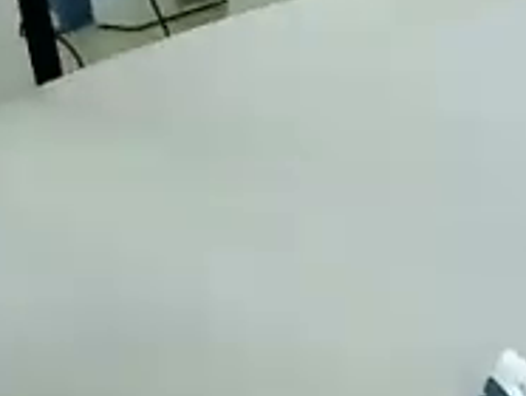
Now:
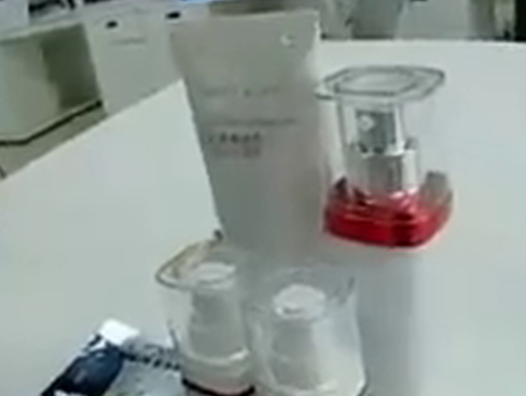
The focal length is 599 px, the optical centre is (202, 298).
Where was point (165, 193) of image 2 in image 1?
[459, 108]
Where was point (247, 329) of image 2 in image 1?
out of view
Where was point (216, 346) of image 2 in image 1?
out of view
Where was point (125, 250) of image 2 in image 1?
[443, 189]
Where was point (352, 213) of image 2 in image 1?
out of view
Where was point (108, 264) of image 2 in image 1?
[421, 209]
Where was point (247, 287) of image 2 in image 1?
out of view
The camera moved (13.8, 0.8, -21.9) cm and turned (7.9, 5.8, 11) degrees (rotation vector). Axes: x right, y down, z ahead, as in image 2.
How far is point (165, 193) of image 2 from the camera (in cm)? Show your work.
Match in image 1: (459, 108)
Lens distortion: too large to triangulate
Depth: about 57.6 cm
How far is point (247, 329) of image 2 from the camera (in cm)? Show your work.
Match in image 1: out of view, so can't triangulate
Depth: about 17.9 cm
